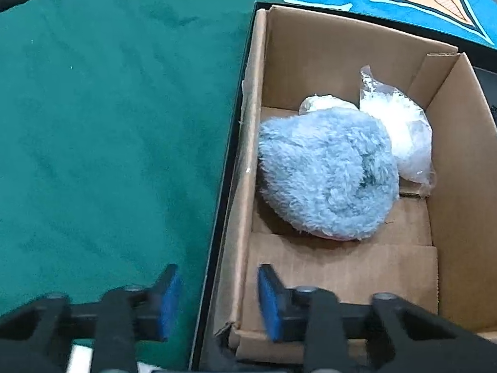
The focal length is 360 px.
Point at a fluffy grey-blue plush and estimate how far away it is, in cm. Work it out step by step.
Position in the image: (327, 162)
Edges: (323, 110), (334, 238)
Size in the image = sqrt((334 - 323)^2 + (238 - 110)^2) = 128 px
Actual size: about 7.0 cm
Distance from the camera = focal length * actual size / size in the image = 360 * 7.0 / 128 = 19.7 cm
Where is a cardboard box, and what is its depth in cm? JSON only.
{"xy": [451, 251], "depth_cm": 19.9}
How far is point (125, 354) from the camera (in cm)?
6.7
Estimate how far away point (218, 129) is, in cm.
28.9
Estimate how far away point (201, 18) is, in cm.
35.5
